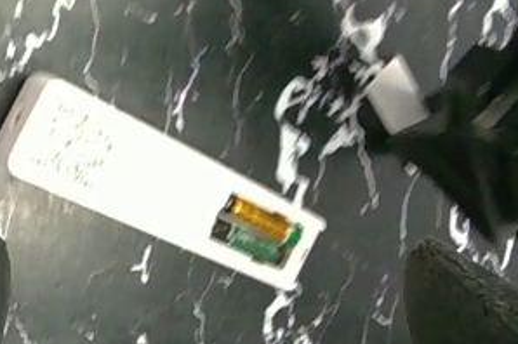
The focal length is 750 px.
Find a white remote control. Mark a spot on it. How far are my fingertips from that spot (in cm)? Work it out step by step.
Where the fingertips would meet: at (203, 246), depth ≈ 14.9 cm
White remote control: at (73, 145), depth ≈ 25.9 cm
Ahead = object depth - fingertip depth = 25.9 - 14.9 = 11.0 cm
Right of the fingertips ≈ -4.6 cm
Down from the fingertips ≈ -2.2 cm
Distance = sqrt(ahead^2 + right^2 + down^2) = sqrt(11.0^2 + (-4.6)^2 + (-2.2)^2) = 12.1 cm
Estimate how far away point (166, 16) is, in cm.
29.2
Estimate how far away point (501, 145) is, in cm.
26.3
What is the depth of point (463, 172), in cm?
31.4
